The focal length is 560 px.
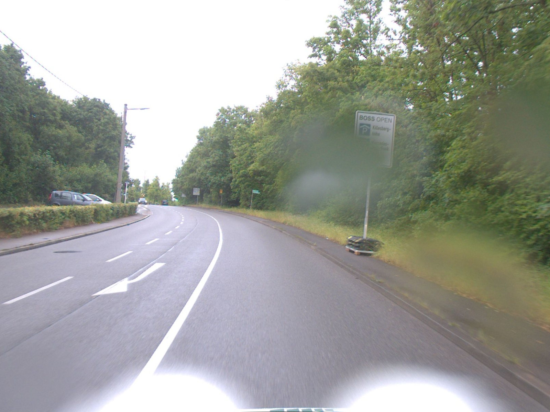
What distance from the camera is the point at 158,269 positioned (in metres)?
12.8

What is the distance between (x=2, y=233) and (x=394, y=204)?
1570 cm

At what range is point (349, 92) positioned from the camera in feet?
100

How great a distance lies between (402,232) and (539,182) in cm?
1133

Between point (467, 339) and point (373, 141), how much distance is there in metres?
11.7

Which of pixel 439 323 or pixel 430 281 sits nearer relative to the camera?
pixel 439 323

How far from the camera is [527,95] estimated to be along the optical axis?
48.4 feet

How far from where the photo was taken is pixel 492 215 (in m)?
13.7

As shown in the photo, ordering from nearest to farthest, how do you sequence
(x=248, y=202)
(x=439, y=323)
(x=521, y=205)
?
(x=439, y=323), (x=521, y=205), (x=248, y=202)

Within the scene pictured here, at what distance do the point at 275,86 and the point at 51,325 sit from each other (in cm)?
3631

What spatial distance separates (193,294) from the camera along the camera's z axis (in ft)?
30.7

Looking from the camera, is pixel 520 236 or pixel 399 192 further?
pixel 399 192

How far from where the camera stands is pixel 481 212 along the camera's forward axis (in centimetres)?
1477

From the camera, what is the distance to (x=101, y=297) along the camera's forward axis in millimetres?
8841

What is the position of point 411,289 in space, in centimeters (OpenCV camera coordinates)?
(242, 141, 983)

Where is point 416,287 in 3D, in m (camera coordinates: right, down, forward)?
(2.56, 1.41, 10.02)

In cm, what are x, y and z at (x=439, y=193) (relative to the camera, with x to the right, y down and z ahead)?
(549, -41, 1848)

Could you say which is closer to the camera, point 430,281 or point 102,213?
point 430,281

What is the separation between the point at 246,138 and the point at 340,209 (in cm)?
4003

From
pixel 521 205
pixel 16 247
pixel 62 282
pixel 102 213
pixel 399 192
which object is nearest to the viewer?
pixel 62 282

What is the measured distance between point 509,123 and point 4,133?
49322 millimetres

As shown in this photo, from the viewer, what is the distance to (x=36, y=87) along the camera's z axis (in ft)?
219

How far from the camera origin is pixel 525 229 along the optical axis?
12.8 meters
